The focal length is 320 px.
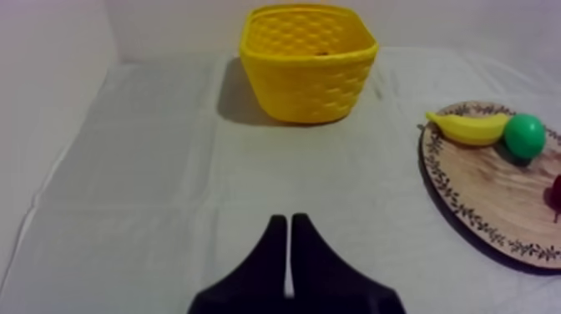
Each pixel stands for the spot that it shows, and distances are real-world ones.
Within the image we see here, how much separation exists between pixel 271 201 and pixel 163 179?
0.15 m

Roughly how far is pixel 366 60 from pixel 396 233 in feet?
0.72

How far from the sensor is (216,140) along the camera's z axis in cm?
44.8

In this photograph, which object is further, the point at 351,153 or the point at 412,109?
the point at 412,109

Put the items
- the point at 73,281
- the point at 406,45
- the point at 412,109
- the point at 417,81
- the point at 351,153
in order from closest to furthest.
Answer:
1. the point at 73,281
2. the point at 351,153
3. the point at 412,109
4. the point at 417,81
5. the point at 406,45

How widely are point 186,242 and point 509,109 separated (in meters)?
0.56

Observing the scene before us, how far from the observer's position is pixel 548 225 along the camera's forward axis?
30.2 centimetres

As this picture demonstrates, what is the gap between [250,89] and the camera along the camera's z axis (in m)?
0.54

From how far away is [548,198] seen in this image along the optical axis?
0.33 metres

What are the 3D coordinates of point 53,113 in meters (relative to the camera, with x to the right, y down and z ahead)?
(-0.370, -0.076, 0.426)

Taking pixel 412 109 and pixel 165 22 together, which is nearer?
pixel 412 109

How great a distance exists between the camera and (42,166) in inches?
15.66

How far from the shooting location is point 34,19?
0.35 metres

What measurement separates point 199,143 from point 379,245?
276mm

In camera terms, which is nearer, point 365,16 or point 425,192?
point 425,192

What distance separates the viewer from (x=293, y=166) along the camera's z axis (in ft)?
1.33

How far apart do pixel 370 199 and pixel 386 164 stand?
6.3 centimetres

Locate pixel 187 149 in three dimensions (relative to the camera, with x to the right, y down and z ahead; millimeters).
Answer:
(-129, -14, 438)

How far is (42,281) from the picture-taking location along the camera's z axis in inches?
11.07

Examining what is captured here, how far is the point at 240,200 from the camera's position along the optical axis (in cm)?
36.9

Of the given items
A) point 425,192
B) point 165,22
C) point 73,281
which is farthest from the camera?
point 165,22

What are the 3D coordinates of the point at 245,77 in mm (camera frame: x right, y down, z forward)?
(-65, -151, 578)

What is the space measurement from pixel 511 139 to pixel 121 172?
0.56m
